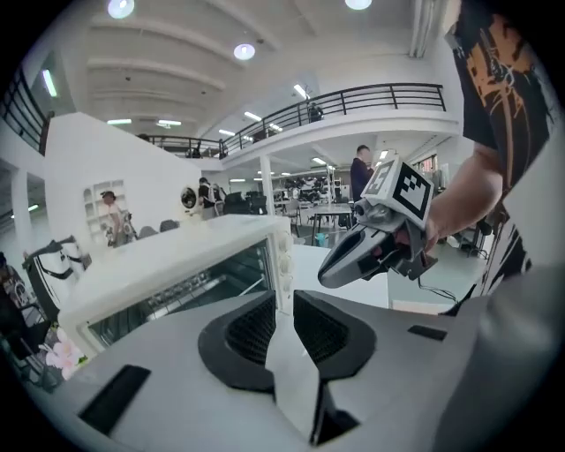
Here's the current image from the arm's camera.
What's the camera depth reading for pixel (162, 177) in m? Roughly is fine.
2.4 m
What's the camera's distance to pixel (186, 206) in m? Roughly is fine.
3.0 m
Tell me which of pixel (173, 218) and pixel (335, 307) is more distant from the lens.
Pixel (173, 218)
need distance pixel (162, 177) to pixel (186, 206)
Give it in m. Roughly is fine.
0.9 m
Tell me which of pixel (166, 272) and pixel (214, 245) sits nearer to the lens.
Pixel (166, 272)
From the viewpoint of this shot, is pixel (325, 197) under 7 m away?
Yes
Pixel (214, 245) is how far from pixel (173, 218) in m? Roughly is fine.
3.6 m
